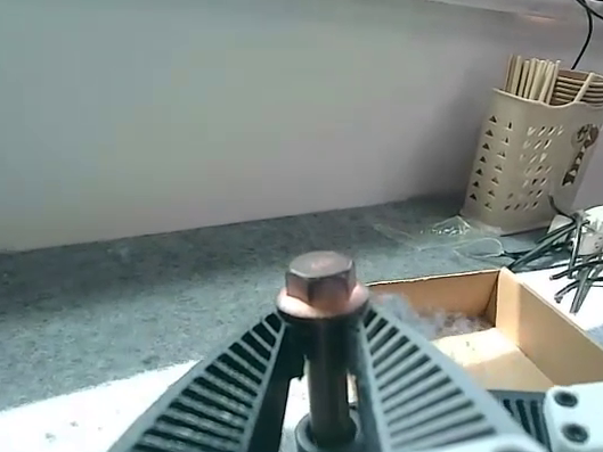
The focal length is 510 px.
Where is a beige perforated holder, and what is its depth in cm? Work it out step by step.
Pixel: (536, 147)
Endpoints: (509, 232), (549, 106)
Size in the image = √((549 - 509)² + (232 - 106)²) = 132 px
Real size ≈ 15.7 cm
Distance = focal length × real size / size in the image = 510 × 15.7 / 132 = 60.7 cm
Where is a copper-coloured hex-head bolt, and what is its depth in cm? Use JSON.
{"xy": [324, 288], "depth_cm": 11.9}
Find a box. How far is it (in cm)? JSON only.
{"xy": [531, 348], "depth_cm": 39.9}
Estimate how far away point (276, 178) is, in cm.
54.5
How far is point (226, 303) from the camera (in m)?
0.413
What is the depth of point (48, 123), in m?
0.409
